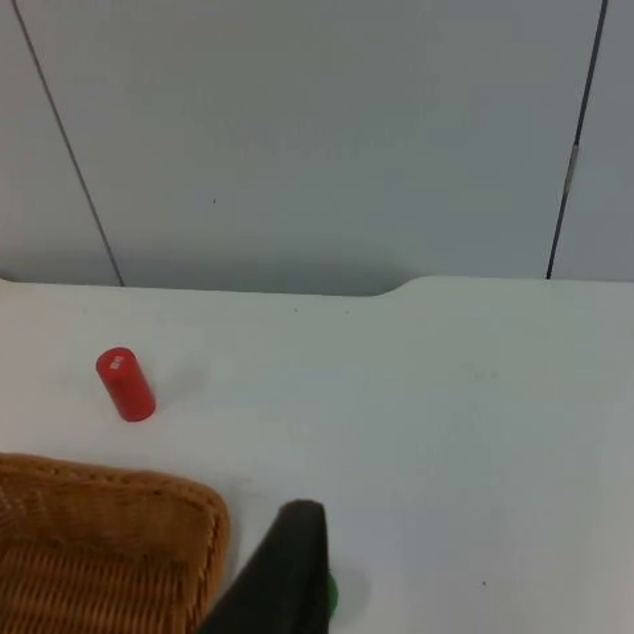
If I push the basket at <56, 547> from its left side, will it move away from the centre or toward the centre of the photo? toward the centre
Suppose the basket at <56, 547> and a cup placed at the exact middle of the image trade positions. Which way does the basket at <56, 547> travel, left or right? right
